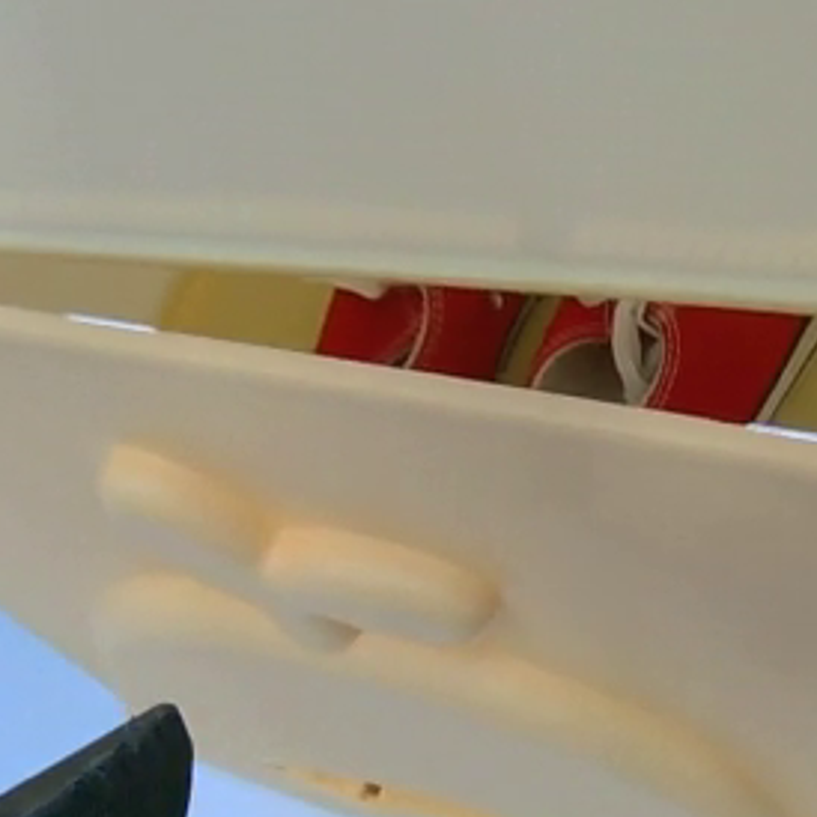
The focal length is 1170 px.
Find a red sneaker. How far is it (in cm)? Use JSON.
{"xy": [418, 326], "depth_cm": 37.9}
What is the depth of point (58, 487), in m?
0.281
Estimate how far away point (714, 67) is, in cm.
19.3
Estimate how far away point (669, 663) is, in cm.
24.8
